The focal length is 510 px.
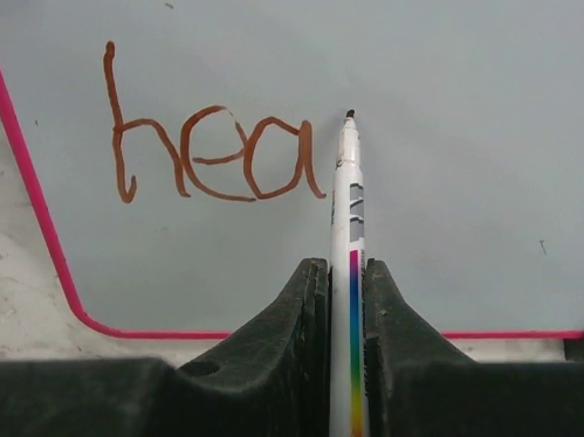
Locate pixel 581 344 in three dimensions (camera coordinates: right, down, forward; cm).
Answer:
(17.2, 7.6, 28.2)

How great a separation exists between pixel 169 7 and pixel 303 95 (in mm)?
55

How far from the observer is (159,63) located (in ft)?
0.631

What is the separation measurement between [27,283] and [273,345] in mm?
272

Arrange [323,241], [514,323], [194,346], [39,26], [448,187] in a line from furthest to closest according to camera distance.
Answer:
[194,346] → [514,323] → [323,241] → [448,187] → [39,26]

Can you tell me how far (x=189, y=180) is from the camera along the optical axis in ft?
0.736

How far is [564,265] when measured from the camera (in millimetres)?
247

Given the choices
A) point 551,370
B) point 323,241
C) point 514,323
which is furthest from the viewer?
point 514,323

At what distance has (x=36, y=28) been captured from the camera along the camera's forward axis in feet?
0.616

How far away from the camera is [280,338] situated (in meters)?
0.088

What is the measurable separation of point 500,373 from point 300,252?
0.216m

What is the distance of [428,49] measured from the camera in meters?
0.182

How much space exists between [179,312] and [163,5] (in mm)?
155

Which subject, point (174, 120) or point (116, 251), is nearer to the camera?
point (174, 120)

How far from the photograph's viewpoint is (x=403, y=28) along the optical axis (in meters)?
0.178

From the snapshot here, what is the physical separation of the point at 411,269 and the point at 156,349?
0.505 ft

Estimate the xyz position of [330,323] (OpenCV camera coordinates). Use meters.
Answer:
(0.007, 0.019, 0.094)

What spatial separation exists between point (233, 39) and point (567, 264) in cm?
19.6

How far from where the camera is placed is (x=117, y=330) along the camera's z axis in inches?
11.15

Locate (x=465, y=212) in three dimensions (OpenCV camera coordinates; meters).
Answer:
(0.081, -0.003, 0.228)

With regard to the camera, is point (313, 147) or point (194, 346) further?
point (194, 346)

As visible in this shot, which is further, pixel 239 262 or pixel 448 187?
pixel 239 262

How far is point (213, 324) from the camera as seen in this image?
0.280 meters
